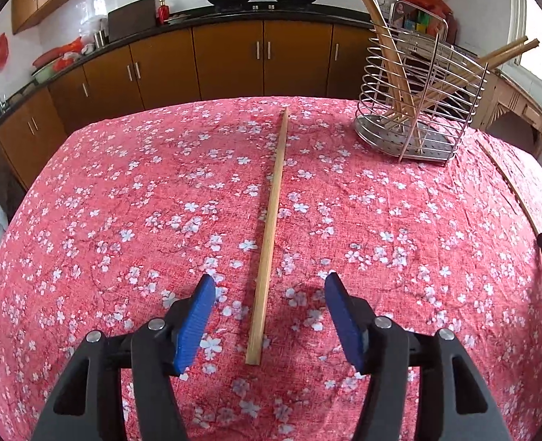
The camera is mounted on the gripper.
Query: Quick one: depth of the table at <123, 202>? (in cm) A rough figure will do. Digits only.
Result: 16
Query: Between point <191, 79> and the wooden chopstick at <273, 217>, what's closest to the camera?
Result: wooden chopstick at <273, 217>
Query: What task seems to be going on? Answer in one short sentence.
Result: The gripper seems to be picking up a wooden stick, perhaps to put it in the wire basket.
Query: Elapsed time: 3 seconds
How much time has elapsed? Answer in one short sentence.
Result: 3 seconds have elapsed.
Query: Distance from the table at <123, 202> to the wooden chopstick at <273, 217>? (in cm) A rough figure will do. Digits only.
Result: 13
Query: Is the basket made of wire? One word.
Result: Yes
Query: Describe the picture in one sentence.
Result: A two-fingered gripper is held over a thin wooden stick on a red floral tablecloth, with a wire basket holding more sticks nearby and kitchen cabinets behind.
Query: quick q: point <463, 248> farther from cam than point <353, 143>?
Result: no
